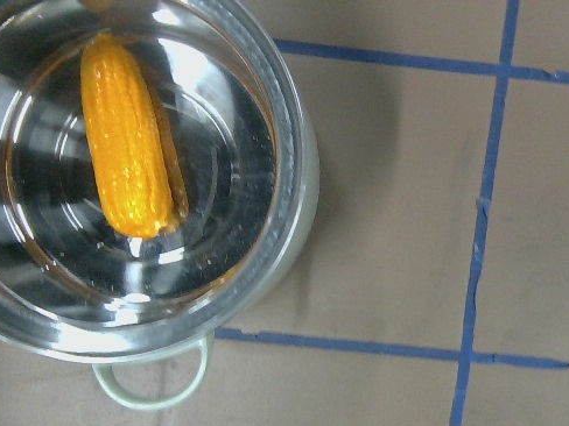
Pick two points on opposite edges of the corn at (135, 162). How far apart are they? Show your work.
Actual size ~ 13.5 cm
Opposite edges: (108, 33), (151, 236)
Apparent size = sqrt((151 - 108)**2 + (236 - 33)**2) = 208 px
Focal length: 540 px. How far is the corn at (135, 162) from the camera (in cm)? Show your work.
Depth = focal length * actual size / apparent size = 540 * 13.5 / 208 = 35.0 cm
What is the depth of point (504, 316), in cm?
44.9
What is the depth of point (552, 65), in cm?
42.9
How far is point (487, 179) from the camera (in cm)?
43.7
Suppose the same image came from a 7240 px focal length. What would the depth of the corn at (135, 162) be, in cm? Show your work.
Depth = focal length * actual size / apparent size = 7240 * 13.5 / 208 = 469.9 cm
